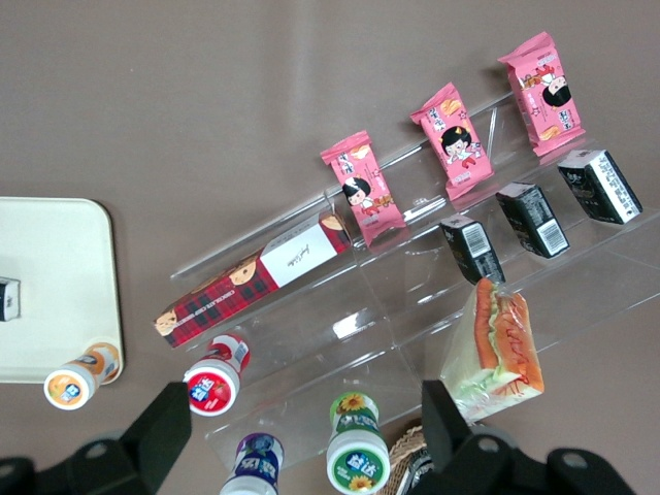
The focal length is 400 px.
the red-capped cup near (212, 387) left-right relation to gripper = Left.
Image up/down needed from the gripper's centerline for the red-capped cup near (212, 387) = Down.
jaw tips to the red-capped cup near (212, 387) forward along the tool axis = 8.8 inches.
